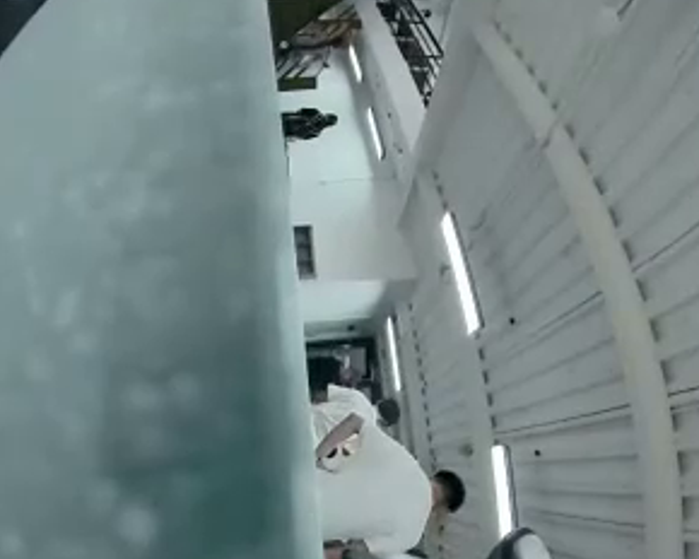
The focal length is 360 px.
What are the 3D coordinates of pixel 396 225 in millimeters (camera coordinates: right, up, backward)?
(723, 843, -5803)

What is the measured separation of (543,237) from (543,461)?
1.82m

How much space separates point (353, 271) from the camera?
18.262ft

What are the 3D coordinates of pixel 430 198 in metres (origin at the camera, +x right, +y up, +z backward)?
(1.061, 1.079, -4.959)

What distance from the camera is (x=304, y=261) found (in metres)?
5.50

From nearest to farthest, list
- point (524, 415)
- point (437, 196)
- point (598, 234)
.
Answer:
point (598, 234)
point (524, 415)
point (437, 196)

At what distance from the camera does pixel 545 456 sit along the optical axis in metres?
2.61

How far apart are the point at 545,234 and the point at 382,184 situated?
3.45 metres

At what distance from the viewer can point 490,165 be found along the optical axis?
366.8cm

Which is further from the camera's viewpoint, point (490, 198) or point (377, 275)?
point (377, 275)

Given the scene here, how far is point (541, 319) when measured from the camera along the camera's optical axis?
9.483 feet

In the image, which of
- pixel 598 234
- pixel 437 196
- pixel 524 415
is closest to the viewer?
pixel 598 234

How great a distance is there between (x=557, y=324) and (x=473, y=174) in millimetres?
1997

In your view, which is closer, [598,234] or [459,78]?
[598,234]

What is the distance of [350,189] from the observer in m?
5.89

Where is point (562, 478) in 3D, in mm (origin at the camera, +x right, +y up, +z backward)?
(1717, -1427, -2369)

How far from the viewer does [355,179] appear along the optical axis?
5944mm

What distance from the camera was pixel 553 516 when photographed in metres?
2.36

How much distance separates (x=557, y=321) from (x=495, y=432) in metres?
1.47

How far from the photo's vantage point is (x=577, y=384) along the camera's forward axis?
2391 millimetres

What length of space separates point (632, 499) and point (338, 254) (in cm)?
465.2

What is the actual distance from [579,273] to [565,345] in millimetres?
542

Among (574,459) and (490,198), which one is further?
(490,198)
